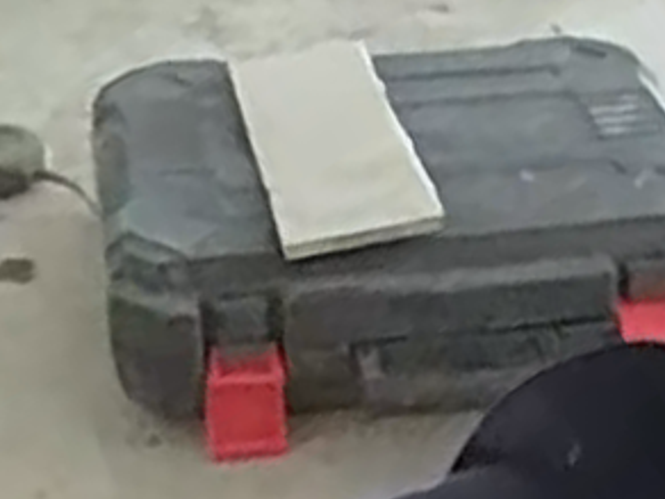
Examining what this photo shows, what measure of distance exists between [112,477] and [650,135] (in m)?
0.421

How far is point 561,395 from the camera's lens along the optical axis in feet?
1.586

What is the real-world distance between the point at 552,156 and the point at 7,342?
1.276 ft

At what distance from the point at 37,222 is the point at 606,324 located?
465mm

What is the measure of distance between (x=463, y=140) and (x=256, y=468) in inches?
10.31

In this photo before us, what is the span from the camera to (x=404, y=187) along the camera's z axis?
998 millimetres

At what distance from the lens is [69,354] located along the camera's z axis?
111.8 centimetres

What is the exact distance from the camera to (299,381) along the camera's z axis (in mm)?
1014

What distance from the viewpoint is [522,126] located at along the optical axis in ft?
3.682

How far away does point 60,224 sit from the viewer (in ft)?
4.092

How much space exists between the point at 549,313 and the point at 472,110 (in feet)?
0.658

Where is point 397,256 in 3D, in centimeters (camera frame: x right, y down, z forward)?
(3.9, 0.4, 99.1)

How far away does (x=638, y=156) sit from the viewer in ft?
3.567

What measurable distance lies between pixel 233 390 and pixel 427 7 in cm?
74.2

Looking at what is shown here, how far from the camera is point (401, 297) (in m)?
0.991

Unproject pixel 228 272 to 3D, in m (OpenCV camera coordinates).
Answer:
(-0.062, 0.014, 0.989)

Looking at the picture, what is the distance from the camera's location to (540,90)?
1177 mm

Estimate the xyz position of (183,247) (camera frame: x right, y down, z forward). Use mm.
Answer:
(-90, -1, 999)
